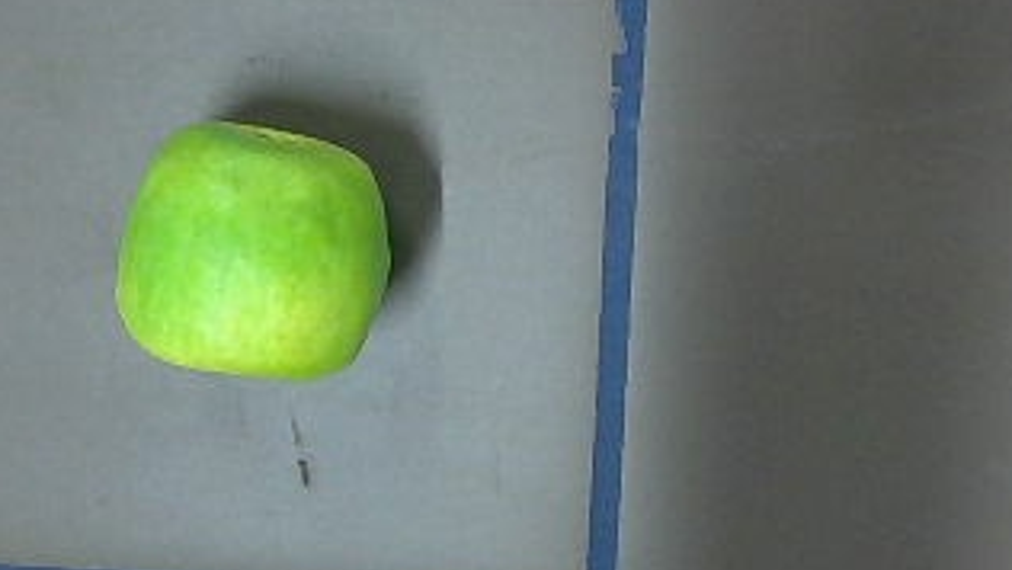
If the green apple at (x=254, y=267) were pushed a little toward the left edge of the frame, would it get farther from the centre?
yes

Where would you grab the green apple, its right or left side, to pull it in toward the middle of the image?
right

